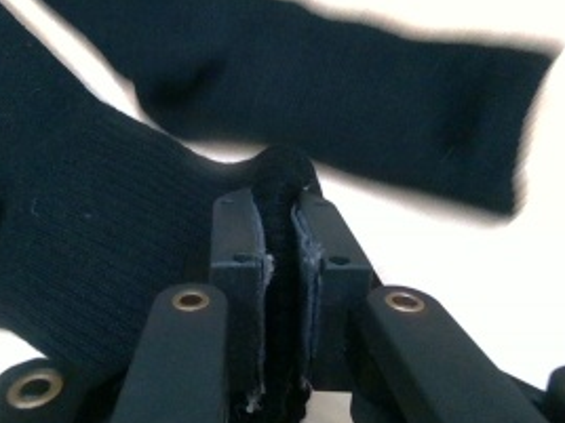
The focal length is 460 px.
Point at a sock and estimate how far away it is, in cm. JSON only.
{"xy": [401, 108], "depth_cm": 16.7}
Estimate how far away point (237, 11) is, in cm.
19.4
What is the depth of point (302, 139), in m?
0.17
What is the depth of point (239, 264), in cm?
7.6
